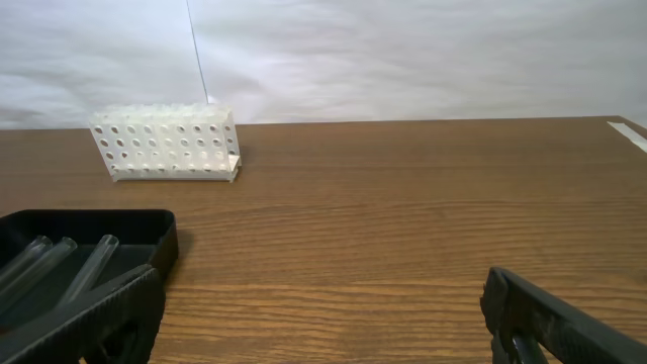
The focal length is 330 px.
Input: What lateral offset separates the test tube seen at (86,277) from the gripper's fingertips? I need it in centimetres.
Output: 22.9 cm to the left
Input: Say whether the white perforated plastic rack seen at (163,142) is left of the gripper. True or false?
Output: true
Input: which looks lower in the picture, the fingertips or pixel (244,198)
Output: the fingertips
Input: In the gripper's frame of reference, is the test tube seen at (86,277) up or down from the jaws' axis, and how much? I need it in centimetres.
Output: 15.3 cm down
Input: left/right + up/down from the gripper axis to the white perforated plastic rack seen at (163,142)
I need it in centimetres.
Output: 22.0 cm to the left; 8.5 cm down
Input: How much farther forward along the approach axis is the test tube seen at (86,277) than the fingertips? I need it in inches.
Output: 6.2 in
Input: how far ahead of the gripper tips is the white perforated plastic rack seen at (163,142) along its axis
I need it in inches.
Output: 13.4 in
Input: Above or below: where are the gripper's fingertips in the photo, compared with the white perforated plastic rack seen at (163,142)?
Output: below
